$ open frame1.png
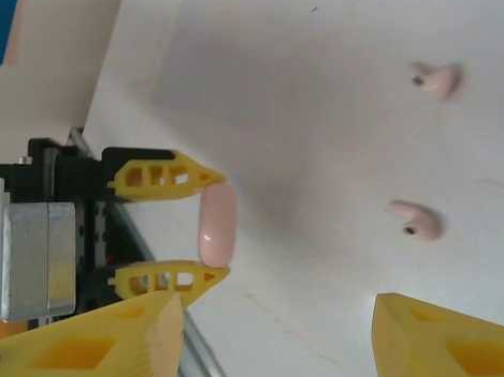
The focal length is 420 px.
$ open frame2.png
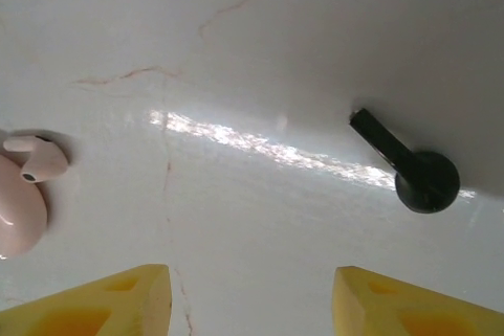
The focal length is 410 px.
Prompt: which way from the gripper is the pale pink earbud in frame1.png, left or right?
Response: right

